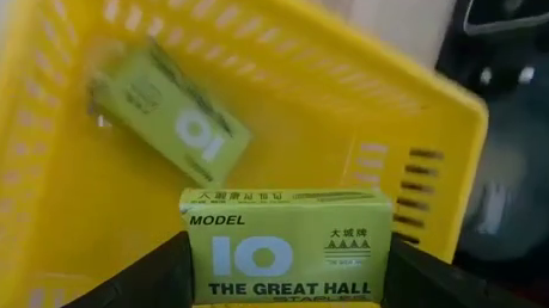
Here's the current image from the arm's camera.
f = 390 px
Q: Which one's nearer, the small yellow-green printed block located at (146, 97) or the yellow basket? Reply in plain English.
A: The small yellow-green printed block, it seems.
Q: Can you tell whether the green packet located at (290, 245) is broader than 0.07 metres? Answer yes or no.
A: no
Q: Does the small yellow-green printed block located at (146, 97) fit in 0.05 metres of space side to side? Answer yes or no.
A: yes
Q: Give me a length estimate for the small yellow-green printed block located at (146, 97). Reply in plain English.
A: I'd guess 0.052 metres.
